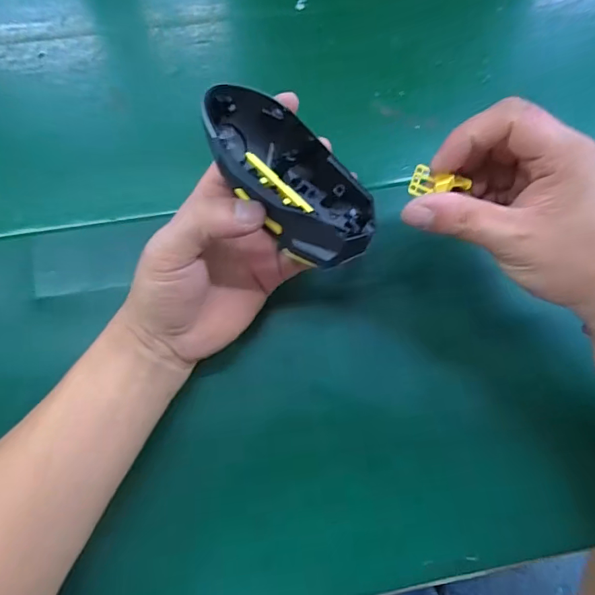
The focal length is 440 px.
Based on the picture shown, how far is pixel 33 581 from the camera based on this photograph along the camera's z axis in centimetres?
26.9

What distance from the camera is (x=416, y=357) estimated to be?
1.144 ft

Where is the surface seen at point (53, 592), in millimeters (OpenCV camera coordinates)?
(-157, 189, 282)

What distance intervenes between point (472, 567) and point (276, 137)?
13.05 inches

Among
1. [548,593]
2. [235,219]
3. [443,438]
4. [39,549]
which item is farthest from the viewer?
[548,593]

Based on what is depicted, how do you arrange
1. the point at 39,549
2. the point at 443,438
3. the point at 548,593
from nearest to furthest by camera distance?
the point at 39,549 → the point at 443,438 → the point at 548,593

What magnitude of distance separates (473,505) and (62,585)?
290 millimetres

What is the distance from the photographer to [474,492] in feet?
1.09

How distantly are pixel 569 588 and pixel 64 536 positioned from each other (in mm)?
475

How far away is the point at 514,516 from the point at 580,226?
0.22 metres

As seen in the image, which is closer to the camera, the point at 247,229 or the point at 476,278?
the point at 247,229

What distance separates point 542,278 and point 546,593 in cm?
37.0

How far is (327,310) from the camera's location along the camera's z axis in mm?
344

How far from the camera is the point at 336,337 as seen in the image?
0.34m

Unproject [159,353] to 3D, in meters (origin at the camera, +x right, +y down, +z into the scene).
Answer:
(-0.088, 0.036, 0.282)

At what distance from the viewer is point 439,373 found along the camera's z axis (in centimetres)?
35.0

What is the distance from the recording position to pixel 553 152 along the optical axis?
232 mm

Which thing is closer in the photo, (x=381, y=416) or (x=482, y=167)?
(x=482, y=167)

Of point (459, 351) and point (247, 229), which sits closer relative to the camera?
point (247, 229)

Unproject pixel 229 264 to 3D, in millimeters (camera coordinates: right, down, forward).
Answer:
(-46, -22, 294)

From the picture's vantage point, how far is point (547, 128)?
0.753 ft

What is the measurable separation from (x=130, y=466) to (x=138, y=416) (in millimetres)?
40

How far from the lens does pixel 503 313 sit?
36.4 cm
